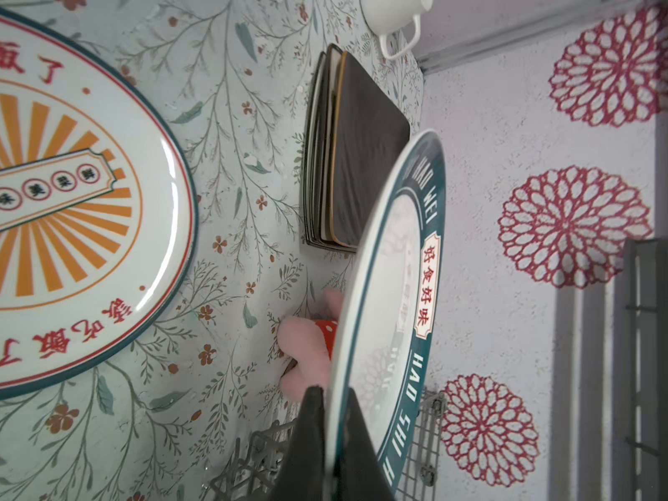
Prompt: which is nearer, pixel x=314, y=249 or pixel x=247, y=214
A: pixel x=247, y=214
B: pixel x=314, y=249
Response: A

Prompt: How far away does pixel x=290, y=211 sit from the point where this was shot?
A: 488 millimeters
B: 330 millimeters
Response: B

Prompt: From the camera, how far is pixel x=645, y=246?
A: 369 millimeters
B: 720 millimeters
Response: A

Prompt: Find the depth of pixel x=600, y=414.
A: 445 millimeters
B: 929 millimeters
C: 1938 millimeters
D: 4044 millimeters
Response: A

